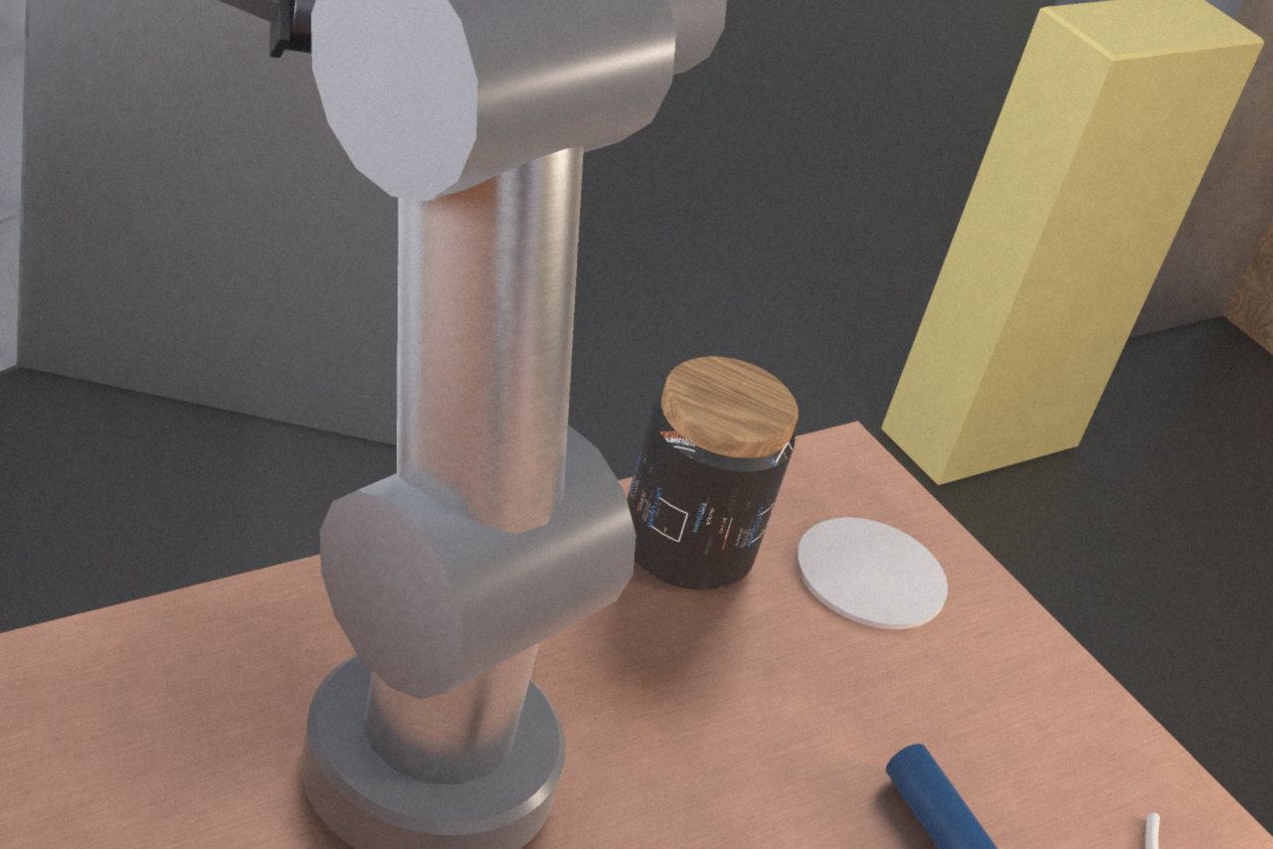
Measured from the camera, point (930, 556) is 45 in away.
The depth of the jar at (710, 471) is 40 in.
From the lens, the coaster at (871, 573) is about 44 in away.
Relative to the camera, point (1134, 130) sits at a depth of 81 in.
